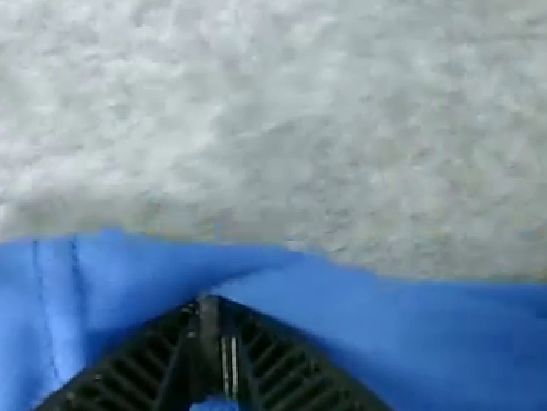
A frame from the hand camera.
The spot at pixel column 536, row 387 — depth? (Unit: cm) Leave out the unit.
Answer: 13.4
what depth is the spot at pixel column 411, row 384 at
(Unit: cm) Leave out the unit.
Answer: 13.1
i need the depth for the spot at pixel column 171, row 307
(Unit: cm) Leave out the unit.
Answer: 12.9
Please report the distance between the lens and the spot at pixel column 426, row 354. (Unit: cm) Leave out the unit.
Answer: 13.1
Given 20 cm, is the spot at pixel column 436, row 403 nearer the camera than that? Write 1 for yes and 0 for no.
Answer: 1
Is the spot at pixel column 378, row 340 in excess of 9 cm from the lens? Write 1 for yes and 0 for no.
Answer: 1
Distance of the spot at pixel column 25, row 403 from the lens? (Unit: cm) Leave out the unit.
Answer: 12.4
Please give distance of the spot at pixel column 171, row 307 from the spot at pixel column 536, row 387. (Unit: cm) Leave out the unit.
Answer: 7.5
